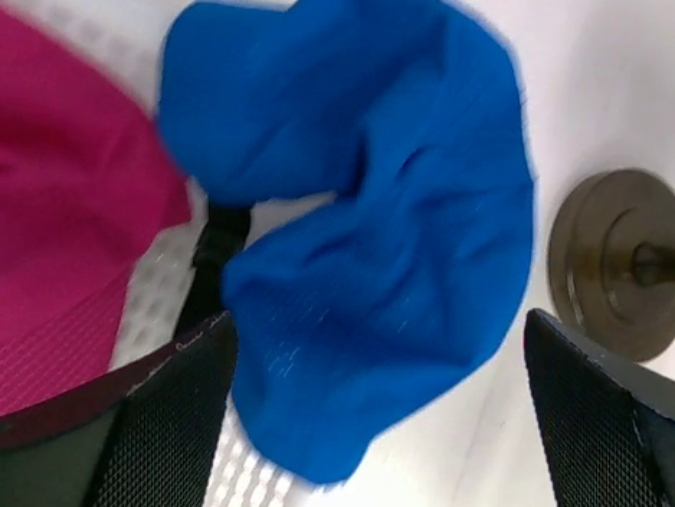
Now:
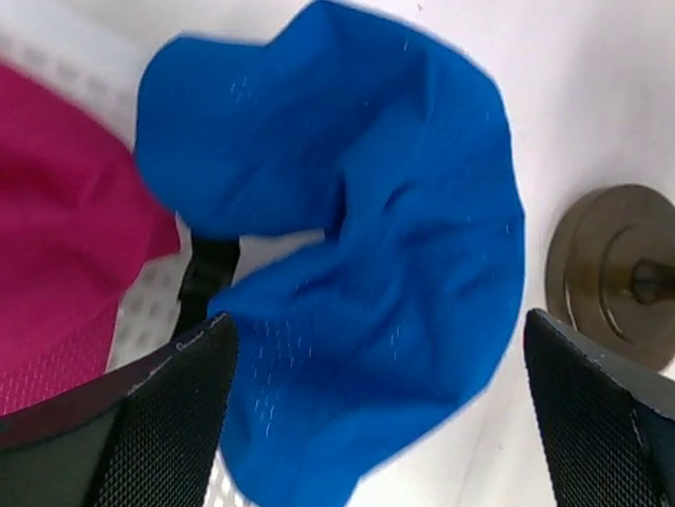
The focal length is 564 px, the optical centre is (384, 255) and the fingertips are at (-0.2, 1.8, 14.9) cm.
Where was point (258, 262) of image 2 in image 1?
[273, 224]
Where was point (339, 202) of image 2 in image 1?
[358, 162]
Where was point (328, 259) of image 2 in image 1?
[344, 222]
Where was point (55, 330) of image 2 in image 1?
[71, 293]
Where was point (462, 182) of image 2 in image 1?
[477, 147]
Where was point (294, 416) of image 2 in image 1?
[308, 377]
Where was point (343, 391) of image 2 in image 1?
[357, 352]
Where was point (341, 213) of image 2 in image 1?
[360, 174]
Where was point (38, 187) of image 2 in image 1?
[59, 149]
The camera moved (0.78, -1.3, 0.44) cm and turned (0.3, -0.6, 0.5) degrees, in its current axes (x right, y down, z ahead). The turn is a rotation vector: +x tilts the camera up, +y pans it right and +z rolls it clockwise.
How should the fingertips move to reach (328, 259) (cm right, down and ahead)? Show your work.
Same point in image 1: (344, 222)
Lens distortion: small
With the camera's turn undone = (344, 222) rotated by (-0.3, 0.6, -0.5) degrees = (350, 225)
Parallax in y = 225 - 259 = -34 px
Pixels from centre = 225 - 255 = -30 px
Depth = (focal length · move down - pixels from centre · move ahead) / parallax = (564 · (-1.3) - (-30) · 0.44) / (-34) = (-733.2 - (-13.2)) / (-34) = -720 / (-34) = 21.2 cm
Right of the camera = (x - centre x) · depth / focal length = (328 - 384) · 21.2 / 564 = -2.1 cm
Down from the camera = (y - centre y) · depth / focal length = (259 - 255) · 21.2 / 564 = 0.2 cm
From the fingertips = (right, down, depth) - fingertips = (-2.1, 0.2, 21.2) - (-0.2, 1.8, 14.9) = (-1.9, -1.6, 6.3) cm
Between the fingers? no
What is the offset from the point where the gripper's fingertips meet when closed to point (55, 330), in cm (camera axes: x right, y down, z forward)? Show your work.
Same point in image 1: (71, 293)
Lens distortion: small
With the camera's turn undone = (71, 293) rotated by (-0.3, 0.6, -0.5) degrees = (79, 298)
Parallax in y = 298 - 330 = -32 px
Pixels from centre = 298 - 255 = 43 px
Depth = (focal length · move down - pixels from centre · move ahead) / parallax = (564 · (-1.3) - 43 · 0.44) / (-32) = (-733.2 - 18.92) / (-32) = -752.12 / (-32) = 23.5 cm
Right of the camera ≈ -13.9 cm
Down from the camera ≈ 3.2 cm
From the fingertips = (right, down, depth) - fingertips = (-13.9, 3.2, 23.5) - (-0.2, 1.8, 14.9) = (-13.7, 1.4, 8.6) cm
Between the fingers? no
